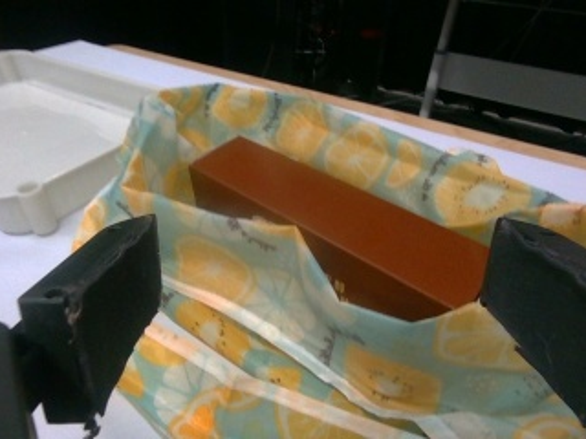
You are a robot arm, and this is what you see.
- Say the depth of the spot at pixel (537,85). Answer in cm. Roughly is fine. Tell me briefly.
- Along the camera's viewing axis, the spot at pixel (537,85) is 154 cm out.
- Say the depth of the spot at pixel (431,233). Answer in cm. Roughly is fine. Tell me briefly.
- Along the camera's viewing axis, the spot at pixel (431,233) is 21 cm out.
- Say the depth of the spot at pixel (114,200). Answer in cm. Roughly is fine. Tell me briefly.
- Along the camera's viewing axis, the spot at pixel (114,200) is 26 cm out.
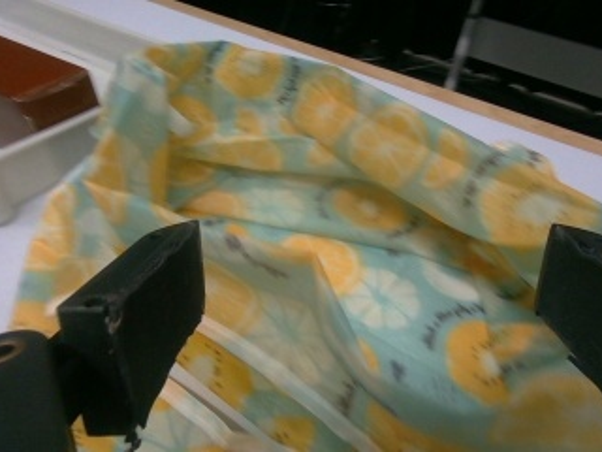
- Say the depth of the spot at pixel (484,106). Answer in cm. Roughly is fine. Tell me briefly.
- Along the camera's viewing axis, the spot at pixel (484,106) is 45 cm out.
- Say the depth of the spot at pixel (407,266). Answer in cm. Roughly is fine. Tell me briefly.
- Along the camera's viewing axis, the spot at pixel (407,266) is 24 cm out.
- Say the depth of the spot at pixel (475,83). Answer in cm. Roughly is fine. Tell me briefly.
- Along the camera's viewing axis, the spot at pixel (475,83) is 186 cm out.
